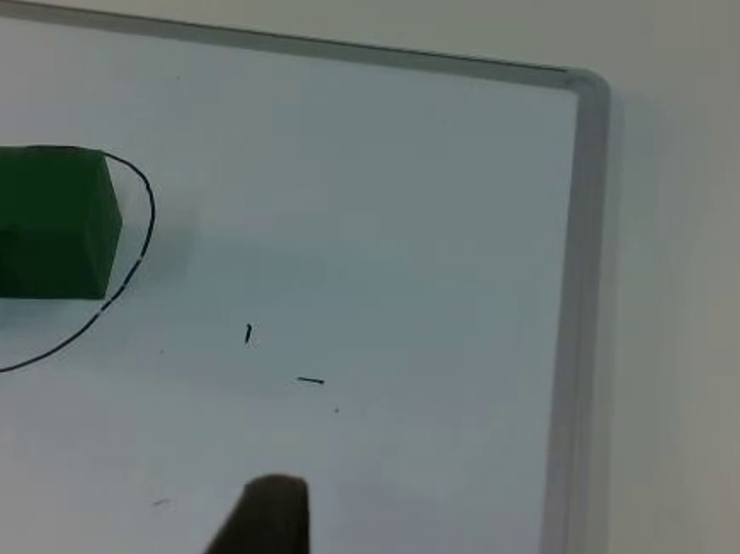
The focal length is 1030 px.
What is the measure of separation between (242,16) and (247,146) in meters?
0.116

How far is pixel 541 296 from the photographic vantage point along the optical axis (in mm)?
472

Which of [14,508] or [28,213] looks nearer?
[14,508]

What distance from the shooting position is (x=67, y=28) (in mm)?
592

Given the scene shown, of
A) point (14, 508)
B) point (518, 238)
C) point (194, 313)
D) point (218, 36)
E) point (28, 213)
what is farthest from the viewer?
point (218, 36)

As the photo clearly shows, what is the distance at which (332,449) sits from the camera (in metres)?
0.420

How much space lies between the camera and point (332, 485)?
0.410 meters

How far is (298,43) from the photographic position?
0.585 meters

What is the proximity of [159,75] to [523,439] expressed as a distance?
28.9cm

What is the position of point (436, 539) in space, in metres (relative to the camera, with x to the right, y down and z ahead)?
(0.025, 0.100, 0.395)

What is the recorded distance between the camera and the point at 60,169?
445 millimetres

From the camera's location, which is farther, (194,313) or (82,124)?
(82,124)

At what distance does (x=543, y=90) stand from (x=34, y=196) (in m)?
0.275

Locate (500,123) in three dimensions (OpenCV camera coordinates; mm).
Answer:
(69, -81, 545)

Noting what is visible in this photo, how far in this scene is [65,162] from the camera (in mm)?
448

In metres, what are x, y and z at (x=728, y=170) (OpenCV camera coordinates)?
(0.181, -0.054, 0.528)

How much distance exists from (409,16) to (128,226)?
221 millimetres

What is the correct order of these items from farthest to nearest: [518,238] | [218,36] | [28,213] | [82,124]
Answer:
[218,36], [82,124], [518,238], [28,213]

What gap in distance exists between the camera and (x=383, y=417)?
1.411ft

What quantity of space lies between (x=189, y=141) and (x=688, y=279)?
0.256m

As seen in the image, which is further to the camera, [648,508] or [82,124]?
[82,124]

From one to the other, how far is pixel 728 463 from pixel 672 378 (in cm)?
4.3

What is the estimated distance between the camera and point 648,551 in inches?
15.60
